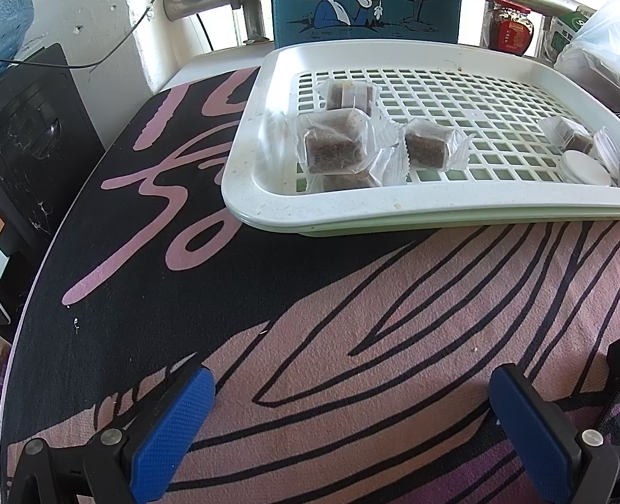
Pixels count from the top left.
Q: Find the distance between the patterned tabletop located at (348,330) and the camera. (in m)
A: 0.123 meters
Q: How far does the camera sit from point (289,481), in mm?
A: 88 millimeters
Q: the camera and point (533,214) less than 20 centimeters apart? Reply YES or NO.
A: YES
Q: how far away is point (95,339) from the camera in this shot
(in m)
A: 0.130 meters
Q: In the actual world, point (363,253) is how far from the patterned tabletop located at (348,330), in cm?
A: 3.9 centimeters
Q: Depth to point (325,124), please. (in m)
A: 0.130 meters
